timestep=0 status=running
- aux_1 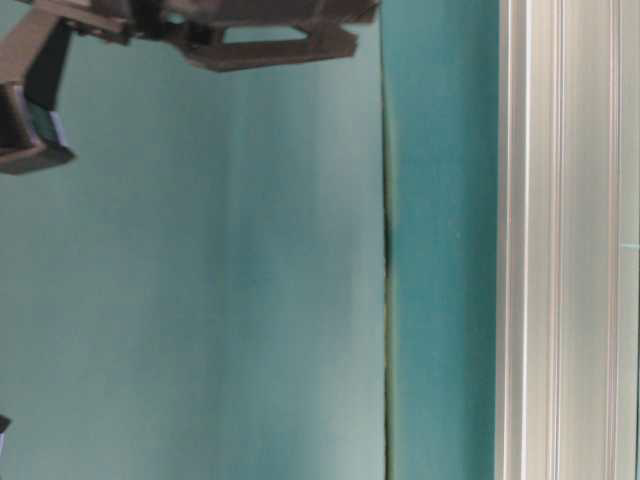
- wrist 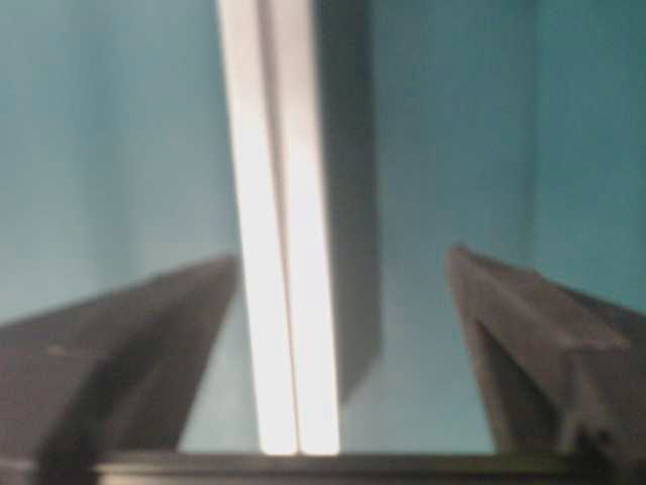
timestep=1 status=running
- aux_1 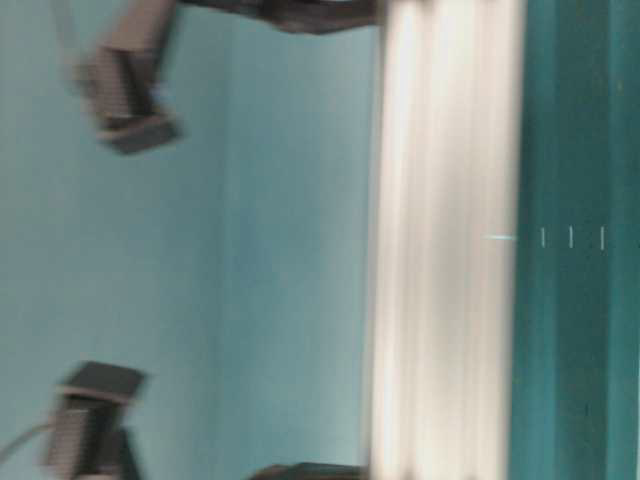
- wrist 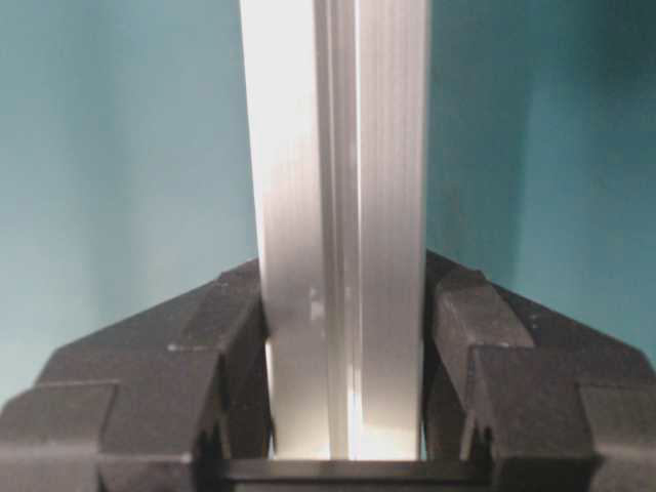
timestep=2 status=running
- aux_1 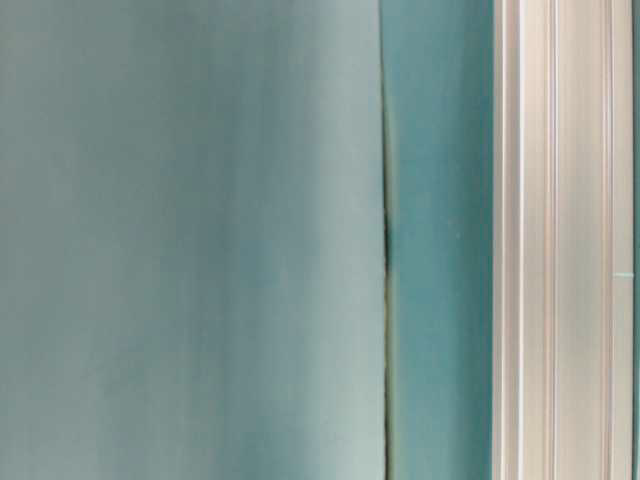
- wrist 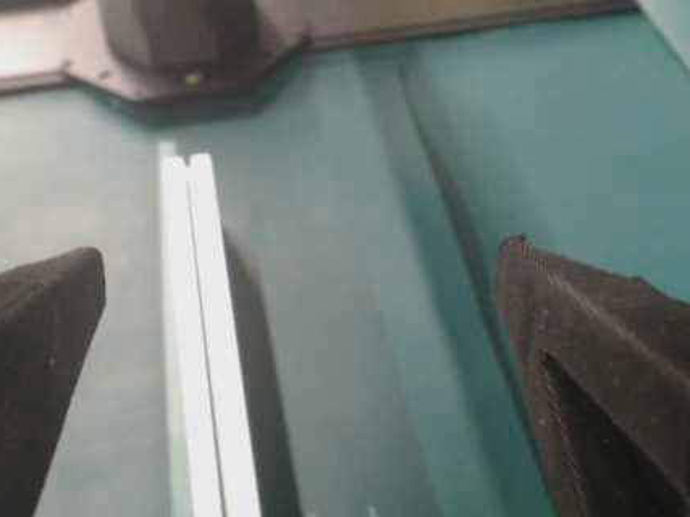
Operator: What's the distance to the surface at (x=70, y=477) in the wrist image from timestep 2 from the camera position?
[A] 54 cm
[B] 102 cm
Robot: [A] 54 cm
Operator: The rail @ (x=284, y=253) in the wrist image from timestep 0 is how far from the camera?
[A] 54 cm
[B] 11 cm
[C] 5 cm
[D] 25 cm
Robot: [D] 25 cm
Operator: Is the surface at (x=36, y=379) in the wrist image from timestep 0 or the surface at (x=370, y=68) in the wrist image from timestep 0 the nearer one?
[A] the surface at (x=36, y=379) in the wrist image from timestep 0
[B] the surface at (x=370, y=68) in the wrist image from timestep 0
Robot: [A] the surface at (x=36, y=379) in the wrist image from timestep 0
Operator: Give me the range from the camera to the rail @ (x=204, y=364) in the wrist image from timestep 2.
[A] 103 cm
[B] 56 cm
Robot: [B] 56 cm
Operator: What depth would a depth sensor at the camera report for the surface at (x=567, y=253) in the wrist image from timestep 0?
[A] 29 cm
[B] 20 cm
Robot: [A] 29 cm
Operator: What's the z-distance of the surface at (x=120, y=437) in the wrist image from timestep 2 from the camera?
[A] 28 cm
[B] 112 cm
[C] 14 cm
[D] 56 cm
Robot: [D] 56 cm
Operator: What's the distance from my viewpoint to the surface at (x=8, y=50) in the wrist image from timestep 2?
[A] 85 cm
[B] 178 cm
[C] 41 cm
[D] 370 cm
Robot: [A] 85 cm
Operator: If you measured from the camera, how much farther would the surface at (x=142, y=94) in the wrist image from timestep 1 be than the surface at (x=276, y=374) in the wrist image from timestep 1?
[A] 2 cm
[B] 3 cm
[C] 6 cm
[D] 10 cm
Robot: [D] 10 cm
